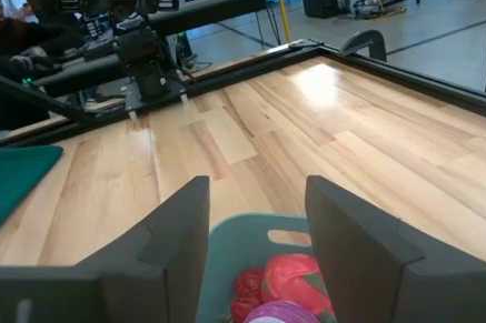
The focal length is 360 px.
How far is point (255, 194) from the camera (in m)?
0.389
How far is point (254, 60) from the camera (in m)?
0.809
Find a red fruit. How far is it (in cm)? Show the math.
Pixel: (247, 283)
Opposite edges: (246, 295), (249, 269)
Size in pixels = sqrt((249 - 246)**2 + (295 - 269)**2) = 26 px
Actual size ~ 2.0 cm
Depth = focal length * actual size / size in pixels = 360 * 2.0 / 26 = 27.7 cm
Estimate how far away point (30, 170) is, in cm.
58.1
